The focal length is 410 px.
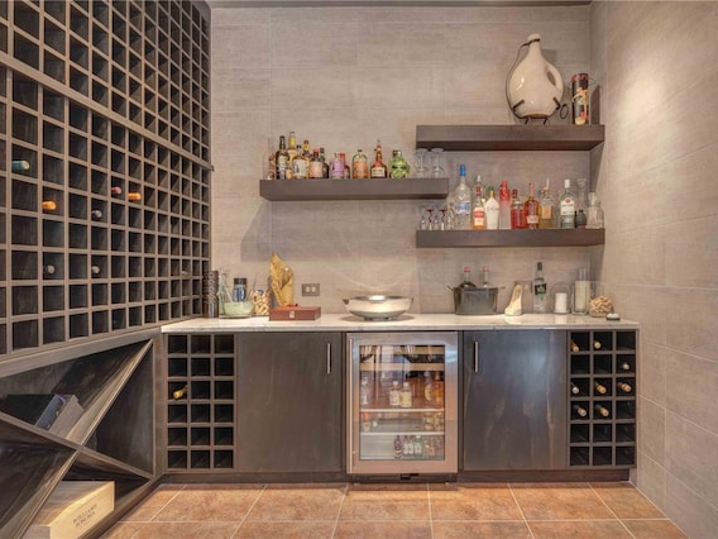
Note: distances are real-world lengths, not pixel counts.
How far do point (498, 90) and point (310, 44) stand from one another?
1.30m

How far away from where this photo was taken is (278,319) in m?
2.36

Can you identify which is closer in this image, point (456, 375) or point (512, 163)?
point (456, 375)

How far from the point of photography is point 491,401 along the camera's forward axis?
2.14 metres

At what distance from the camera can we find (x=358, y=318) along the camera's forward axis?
8.30ft

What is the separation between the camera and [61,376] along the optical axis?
200cm

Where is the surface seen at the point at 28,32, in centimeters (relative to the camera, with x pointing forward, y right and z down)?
(153, -119, -85)

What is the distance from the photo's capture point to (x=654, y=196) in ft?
6.49

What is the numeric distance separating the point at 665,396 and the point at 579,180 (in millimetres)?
1400

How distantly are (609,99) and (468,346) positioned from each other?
5.56ft

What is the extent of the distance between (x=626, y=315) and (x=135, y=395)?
264cm

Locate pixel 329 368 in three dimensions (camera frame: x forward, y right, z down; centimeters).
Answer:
(217, -15, 52)

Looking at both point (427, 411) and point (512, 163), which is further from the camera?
point (512, 163)

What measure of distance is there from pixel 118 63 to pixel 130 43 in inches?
8.3

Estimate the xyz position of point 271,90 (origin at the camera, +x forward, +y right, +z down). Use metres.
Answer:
(2.79, -0.59, -1.20)

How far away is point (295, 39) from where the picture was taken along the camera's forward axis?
9.12 ft

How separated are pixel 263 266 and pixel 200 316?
0.51 metres

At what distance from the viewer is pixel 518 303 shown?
2.55 m

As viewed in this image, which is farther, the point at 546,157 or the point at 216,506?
the point at 546,157

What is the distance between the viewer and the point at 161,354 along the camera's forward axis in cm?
219

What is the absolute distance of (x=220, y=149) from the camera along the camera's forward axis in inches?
111
